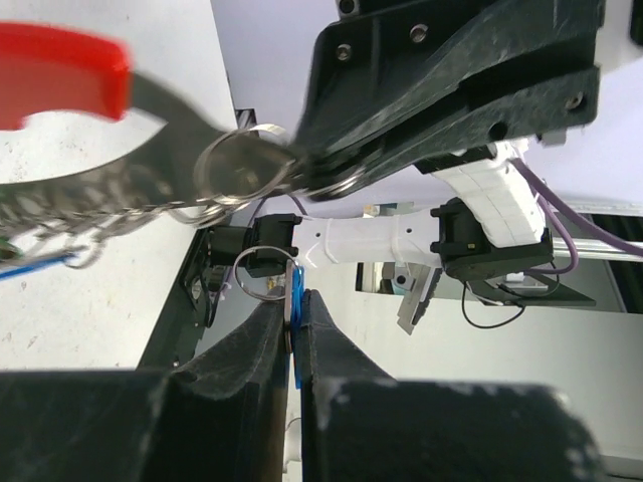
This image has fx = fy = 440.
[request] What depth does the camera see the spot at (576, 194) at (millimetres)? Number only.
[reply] 840
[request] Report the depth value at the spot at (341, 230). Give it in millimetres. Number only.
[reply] 583
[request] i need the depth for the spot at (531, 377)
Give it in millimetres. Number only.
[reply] 2665
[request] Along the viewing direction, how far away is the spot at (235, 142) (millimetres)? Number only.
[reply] 132
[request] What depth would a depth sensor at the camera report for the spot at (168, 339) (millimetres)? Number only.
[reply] 541
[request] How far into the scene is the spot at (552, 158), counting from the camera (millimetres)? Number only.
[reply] 784
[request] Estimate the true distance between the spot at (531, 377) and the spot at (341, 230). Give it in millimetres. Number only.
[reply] 2578
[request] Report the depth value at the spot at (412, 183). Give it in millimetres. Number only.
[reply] 865
